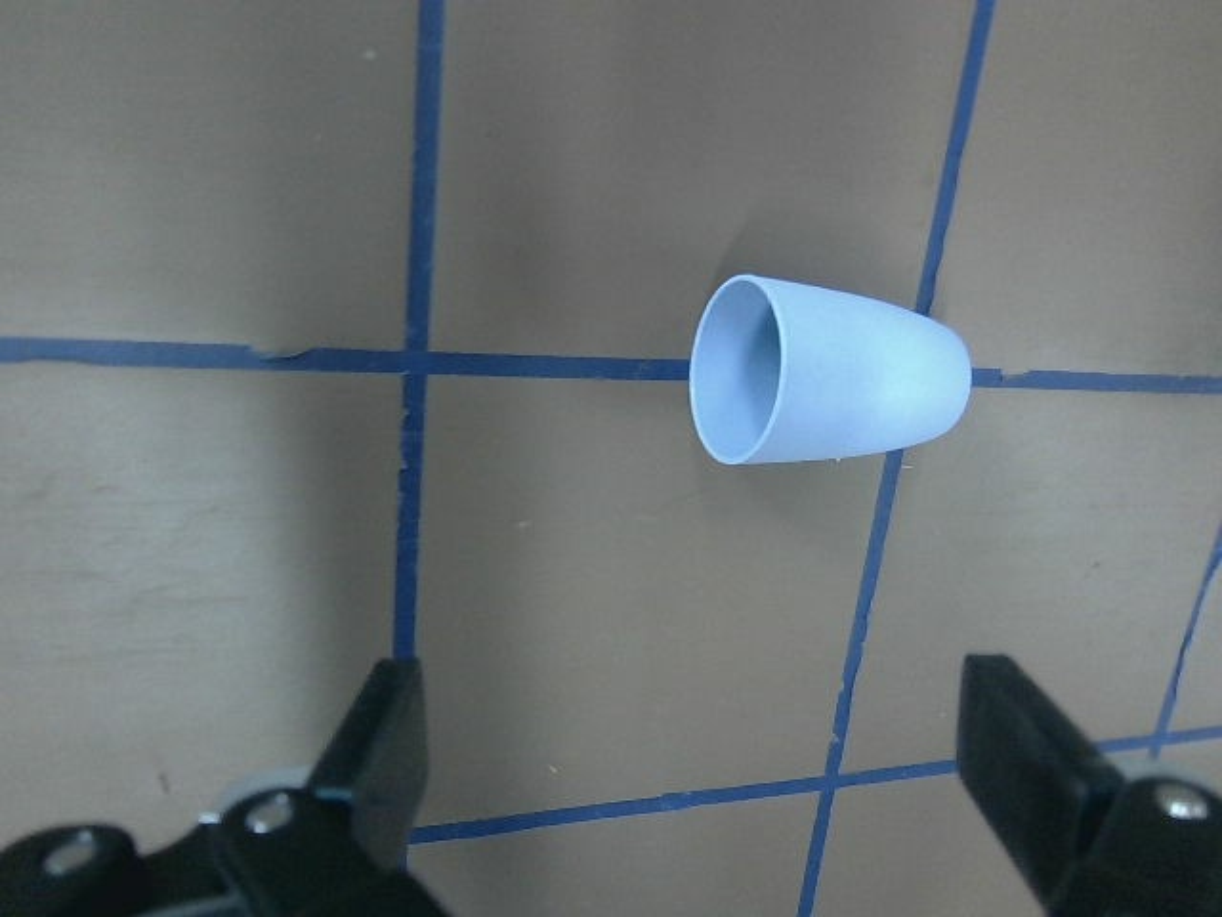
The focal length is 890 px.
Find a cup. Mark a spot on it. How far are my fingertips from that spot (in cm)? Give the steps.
Where the fingertips would meet: at (690, 672), depth: about 15.9 cm
Cup: at (808, 373), depth: about 34.2 cm
Ahead = object depth - fingertip depth = 34.2 - 15.9 = 18.3 cm
Right of the fingertips: about 5.8 cm
Down from the fingertips: about -7.0 cm
Total distance = sqrt(ahead^2 + right^2 + down^2) = sqrt(18.3^2 + 5.8^2 + (-7.0)^2) = 20.4 cm
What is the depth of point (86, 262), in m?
0.330
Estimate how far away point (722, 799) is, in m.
0.493
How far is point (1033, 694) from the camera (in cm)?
12.7
